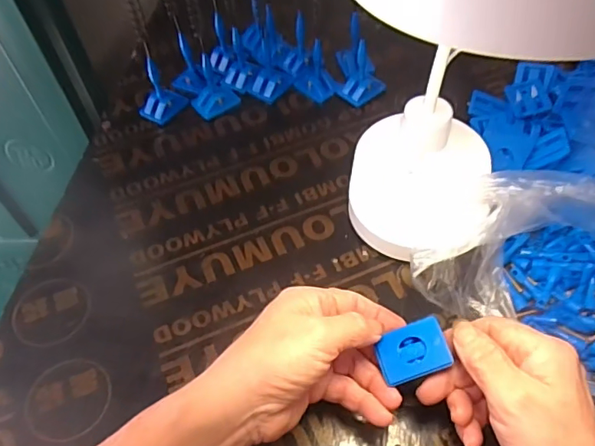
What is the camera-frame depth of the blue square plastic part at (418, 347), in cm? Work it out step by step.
Edge pixels: (378, 366), (447, 340)
True span across the line of sight ~ 4.8 cm
Span in the image = sqrt((447 - 378)**2 + (366 - 340)**2) = 74 px
Focal length ~ 510 px
Depth = focal length * true span / span in the image = 510 * 4.8 / 74 = 33.1 cm
